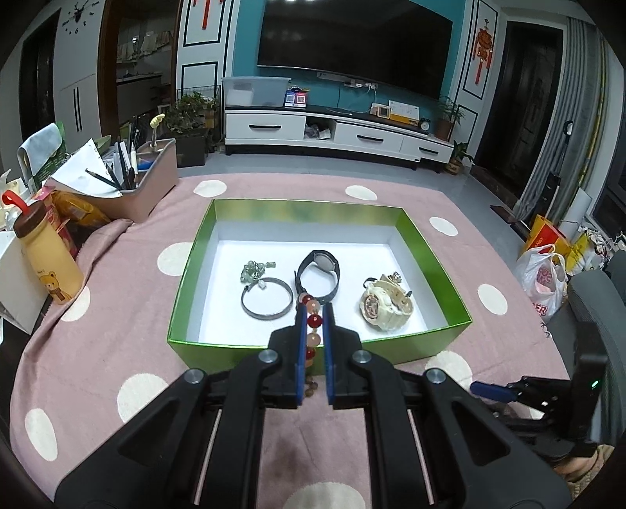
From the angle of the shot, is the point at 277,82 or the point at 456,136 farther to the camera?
the point at 456,136

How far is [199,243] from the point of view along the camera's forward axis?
24.4 cm

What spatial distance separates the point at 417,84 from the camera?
5.495ft

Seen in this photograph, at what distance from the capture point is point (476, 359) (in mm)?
236

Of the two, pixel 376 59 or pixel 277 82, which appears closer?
pixel 277 82

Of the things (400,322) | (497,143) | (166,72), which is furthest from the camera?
(166,72)

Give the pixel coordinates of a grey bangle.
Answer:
(267,299)

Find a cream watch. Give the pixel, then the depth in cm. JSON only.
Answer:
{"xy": [386, 303], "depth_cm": 24.4}

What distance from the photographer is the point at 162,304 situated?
9.70 inches

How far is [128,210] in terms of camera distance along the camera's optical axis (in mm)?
327

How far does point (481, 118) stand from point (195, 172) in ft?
9.644

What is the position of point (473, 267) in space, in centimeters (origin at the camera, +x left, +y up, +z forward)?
(-30.1, -3.7, 37.8)

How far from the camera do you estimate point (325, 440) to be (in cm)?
16.6

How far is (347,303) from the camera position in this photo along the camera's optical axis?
0.947 feet

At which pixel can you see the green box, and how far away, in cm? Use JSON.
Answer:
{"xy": [305, 206], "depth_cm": 32.2}

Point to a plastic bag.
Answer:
[543, 274]

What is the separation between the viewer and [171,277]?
280mm

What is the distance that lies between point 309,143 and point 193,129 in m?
0.935

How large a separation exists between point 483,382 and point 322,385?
0.613ft

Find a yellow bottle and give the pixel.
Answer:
[50,259]

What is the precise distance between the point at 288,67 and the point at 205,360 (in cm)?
204.7

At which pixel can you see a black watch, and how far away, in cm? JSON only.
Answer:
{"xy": [318, 274], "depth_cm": 32.0}

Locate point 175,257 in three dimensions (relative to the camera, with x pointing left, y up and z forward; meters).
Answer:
(0.199, -0.014, 0.306)
